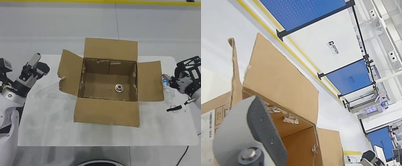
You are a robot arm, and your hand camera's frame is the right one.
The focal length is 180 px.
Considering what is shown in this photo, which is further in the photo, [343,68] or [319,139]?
[343,68]

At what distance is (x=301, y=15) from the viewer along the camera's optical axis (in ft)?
8.375

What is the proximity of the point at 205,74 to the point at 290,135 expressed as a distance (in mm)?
286

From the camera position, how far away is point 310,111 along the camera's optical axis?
0.559m

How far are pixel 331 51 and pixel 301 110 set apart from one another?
2854 mm

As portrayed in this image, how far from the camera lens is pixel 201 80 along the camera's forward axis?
0.496m

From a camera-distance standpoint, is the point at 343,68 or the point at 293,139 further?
the point at 343,68

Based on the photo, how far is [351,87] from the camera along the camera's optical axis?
4467mm

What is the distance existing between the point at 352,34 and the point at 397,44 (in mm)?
5031

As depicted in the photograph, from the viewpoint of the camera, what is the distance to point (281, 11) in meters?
2.491

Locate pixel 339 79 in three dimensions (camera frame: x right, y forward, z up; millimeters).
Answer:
(861, 4112, 86)

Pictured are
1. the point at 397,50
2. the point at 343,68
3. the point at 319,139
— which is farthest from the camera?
the point at 397,50

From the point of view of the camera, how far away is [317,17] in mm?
2602

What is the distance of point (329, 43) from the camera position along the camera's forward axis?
3.057 m

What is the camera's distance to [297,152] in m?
0.559

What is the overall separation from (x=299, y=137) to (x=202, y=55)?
1.150 m

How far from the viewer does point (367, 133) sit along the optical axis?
5.796 m

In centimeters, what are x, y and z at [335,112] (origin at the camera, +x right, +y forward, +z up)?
(76.6, 414.7, -67.3)

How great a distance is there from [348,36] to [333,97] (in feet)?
6.247

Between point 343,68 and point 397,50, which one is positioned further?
point 397,50

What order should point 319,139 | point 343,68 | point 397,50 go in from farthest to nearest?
1. point 397,50
2. point 343,68
3. point 319,139

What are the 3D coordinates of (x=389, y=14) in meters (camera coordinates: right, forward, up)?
(3.635, 7.166, 2.934)

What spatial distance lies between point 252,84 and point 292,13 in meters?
2.350
